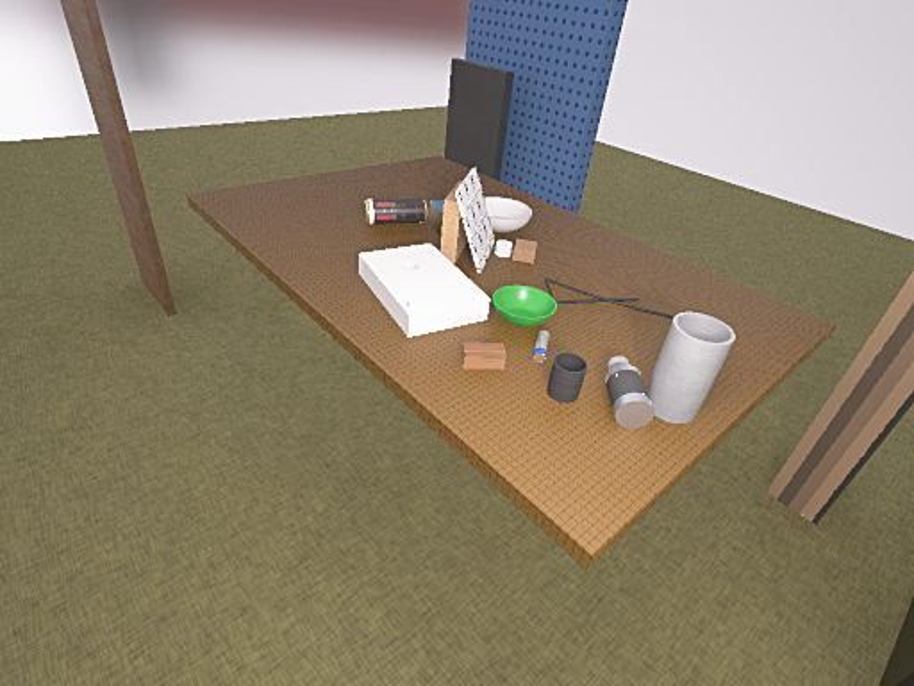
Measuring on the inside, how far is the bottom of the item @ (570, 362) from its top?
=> About 5.1 cm
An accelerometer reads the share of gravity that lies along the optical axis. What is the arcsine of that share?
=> About 35°
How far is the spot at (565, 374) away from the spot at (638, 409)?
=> About 10.2 cm
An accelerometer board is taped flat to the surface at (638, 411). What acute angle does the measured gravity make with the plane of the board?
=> About 1°
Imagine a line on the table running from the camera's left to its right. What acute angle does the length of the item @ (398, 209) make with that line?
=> About 16°
